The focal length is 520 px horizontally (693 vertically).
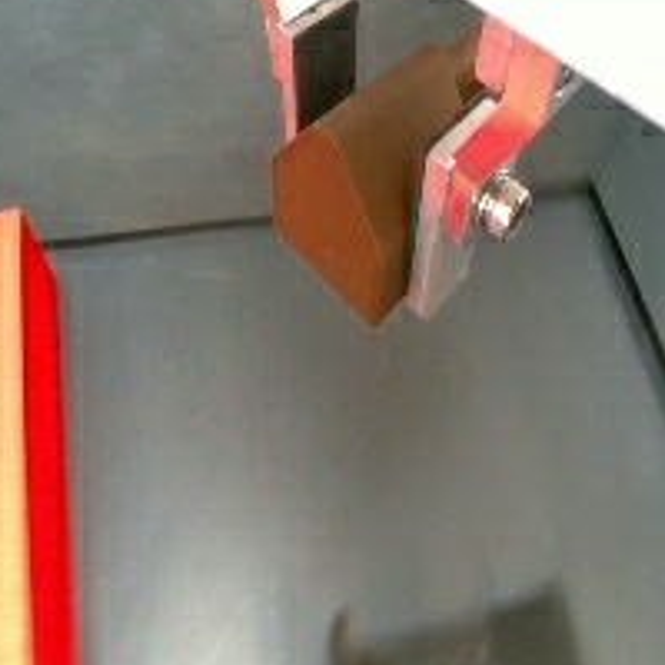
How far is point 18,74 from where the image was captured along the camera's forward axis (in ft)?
1.04

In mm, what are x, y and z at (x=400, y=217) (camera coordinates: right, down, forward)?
(17, -21, 126)

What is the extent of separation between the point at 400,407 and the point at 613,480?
0.12 meters

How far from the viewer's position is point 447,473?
0.949 ft

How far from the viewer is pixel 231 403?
0.30m

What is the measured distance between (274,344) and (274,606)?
0.378ft

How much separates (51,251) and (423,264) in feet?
1.00

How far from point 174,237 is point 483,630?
25.9cm

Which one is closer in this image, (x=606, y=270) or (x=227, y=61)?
(x=227, y=61)

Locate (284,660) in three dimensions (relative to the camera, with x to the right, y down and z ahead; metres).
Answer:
(-0.023, 0.117, 0.249)

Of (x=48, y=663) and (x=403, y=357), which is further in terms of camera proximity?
(x=403, y=357)

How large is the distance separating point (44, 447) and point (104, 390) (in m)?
0.05

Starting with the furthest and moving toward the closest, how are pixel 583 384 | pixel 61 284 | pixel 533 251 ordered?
1. pixel 533 251
2. pixel 61 284
3. pixel 583 384

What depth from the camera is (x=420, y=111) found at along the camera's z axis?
0.13 metres

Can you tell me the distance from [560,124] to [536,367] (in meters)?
0.14

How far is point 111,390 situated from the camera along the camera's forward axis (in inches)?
12.00

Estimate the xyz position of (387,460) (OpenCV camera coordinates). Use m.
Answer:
(0.031, 0.054, 0.291)

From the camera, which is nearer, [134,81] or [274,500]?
[274,500]

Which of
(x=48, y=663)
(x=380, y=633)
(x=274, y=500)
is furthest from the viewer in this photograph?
(x=274, y=500)

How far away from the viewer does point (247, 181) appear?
1.136 ft

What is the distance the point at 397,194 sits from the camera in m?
0.13

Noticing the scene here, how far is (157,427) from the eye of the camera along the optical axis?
29.6 centimetres

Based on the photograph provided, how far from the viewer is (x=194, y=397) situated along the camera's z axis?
0.30 m
